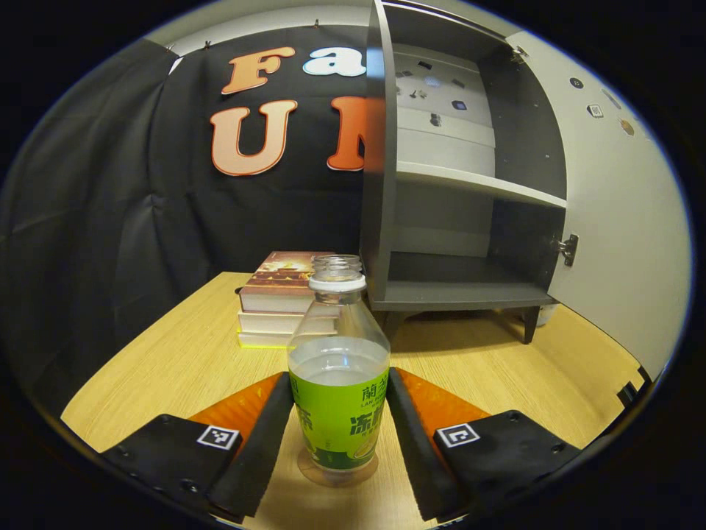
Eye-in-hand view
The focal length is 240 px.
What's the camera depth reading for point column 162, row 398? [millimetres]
210 mm
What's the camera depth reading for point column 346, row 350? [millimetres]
109 mm
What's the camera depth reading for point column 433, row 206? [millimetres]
558 mm
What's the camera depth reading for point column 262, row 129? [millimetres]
635 mm
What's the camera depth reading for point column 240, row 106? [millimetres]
593 mm
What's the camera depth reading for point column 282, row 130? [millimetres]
639 mm
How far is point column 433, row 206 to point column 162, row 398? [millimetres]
723 mm
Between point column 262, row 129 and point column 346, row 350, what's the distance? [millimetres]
836 mm
